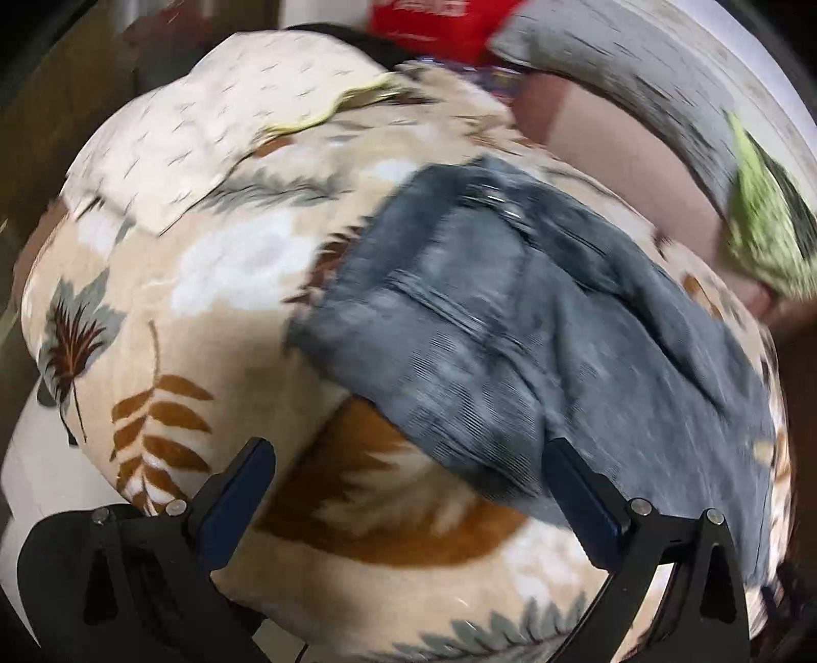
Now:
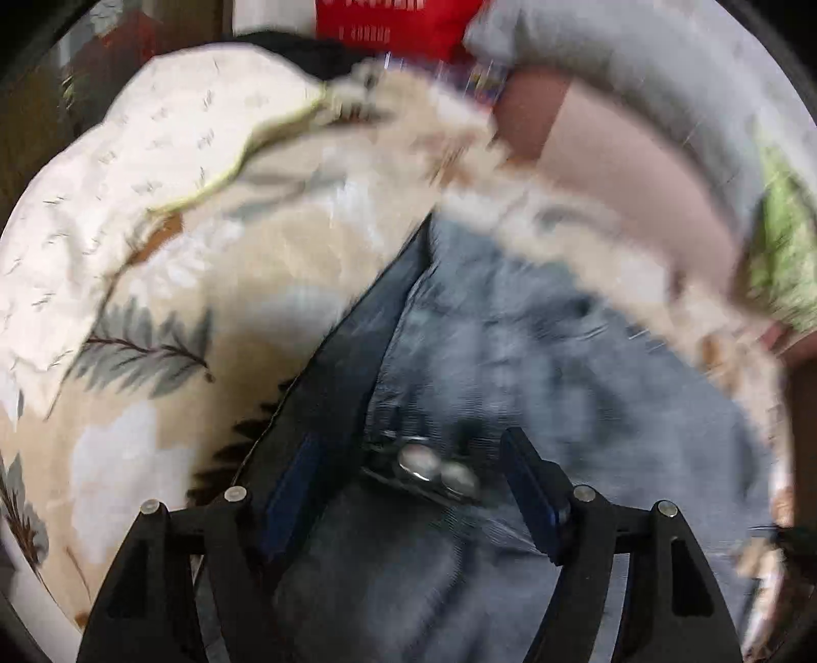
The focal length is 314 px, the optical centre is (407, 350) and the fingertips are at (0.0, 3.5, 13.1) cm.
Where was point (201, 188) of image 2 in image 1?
[302, 122]
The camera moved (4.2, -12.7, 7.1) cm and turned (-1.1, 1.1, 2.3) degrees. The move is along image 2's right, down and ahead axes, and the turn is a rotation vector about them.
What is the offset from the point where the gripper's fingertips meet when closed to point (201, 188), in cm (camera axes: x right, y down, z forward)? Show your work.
Match in image 1: (302, 122)
Lens distortion: too large to triangulate
Depth by eye ≈ 20.6 cm
Right of the camera ≈ -18.1 cm
Down from the camera ≈ -14.3 cm
From the fingertips = (right, down, depth) − fingertips = (-18.1, -14.3, 20.6) − (0.0, 3.5, 13.1) = (-18.1, -17.8, 7.5) cm
Between the fingers? no
